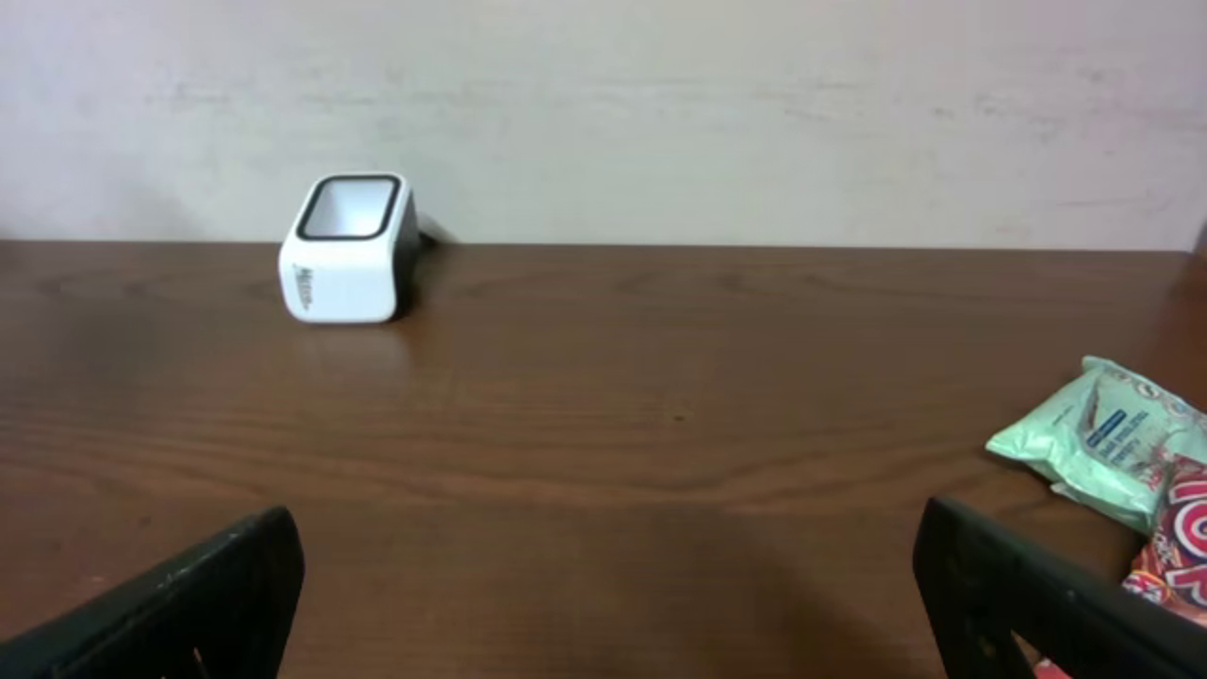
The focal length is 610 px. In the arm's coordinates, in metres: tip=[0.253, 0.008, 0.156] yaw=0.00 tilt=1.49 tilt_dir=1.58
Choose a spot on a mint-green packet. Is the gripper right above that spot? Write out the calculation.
Mint-green packet: pixel (1106, 438)
Spot straight below the gripper: below the image
Gap right in the image ≈ 0.270 m
Gap up in the image ≈ 0.198 m
Image right, in the arm's axes = (cos(yaw), sin(yaw)) = (cos(0.00), sin(0.00)) = (1.000, 0.000)
Image up, in the arm's axes = (-sin(yaw), cos(yaw)) = (0.000, 1.000)
Move = gap right * image right + gap up * image up = 0.270 * (1.000, 0.000) + 0.198 * (0.000, 1.000) = (0.270, 0.198) m
New position = tip + move = (0.253, 0.008) + (0.270, 0.198) = (0.523, 0.206) m
Length of the move = sqrt(0.270^2 + 0.198^2) = 0.335 m
Lined up (within 0.02 m)? 0.335 >= 0.02, so no
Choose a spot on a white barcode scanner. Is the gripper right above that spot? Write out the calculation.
White barcode scanner: pixel (347, 249)
Spot straight below the gripper: below the image
Gap right in the image ≈ -0.193 m
Gap up in the image ≈ 0.361 m
Image right, in the arm's axes = (cos(yaw), sin(yaw)) = (cos(0.00), sin(0.00)) = (1.000, 0.000)
Image up, in the arm's axes = (-sin(yaw), cos(yaw)) = (0.000, 1.000)
Move = gap right * image right + gap up * image up = -0.193 * (1.000, 0.000) + 0.361 * (0.000, 1.000) = (-0.193, 0.361) m
New position = tip + move = (0.253, 0.008) + (-0.193, 0.361) = (0.060, 0.369) m
Length of the move = sqrt((-0.193)^2 + 0.361^2) = 0.409 m
Lined up (within 0.02 m)? 0.409 >= 0.02, so no
